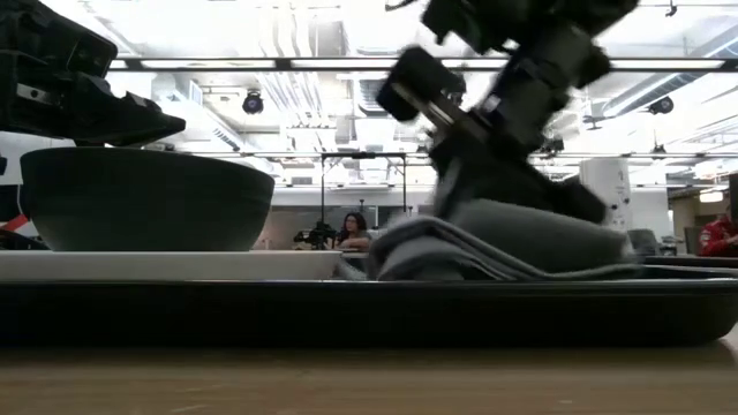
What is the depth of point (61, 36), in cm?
34.7
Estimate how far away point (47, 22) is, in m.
0.39
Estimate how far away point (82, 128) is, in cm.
34.0
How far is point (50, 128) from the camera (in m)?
0.35
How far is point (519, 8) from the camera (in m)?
0.27
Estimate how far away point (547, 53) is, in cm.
27.4
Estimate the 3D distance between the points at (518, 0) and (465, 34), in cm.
4.2
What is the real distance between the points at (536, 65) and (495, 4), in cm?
5.5
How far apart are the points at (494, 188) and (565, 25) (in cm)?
14.4
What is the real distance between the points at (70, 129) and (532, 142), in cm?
38.0
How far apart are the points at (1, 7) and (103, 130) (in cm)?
16.3
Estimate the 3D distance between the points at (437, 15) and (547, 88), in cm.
10.4
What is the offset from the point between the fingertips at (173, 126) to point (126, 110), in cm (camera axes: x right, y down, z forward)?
-3.2, -1.0, -2.2
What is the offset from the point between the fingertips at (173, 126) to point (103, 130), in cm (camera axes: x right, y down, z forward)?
-5.1, 1.0, -2.5
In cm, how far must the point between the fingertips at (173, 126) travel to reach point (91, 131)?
6.7
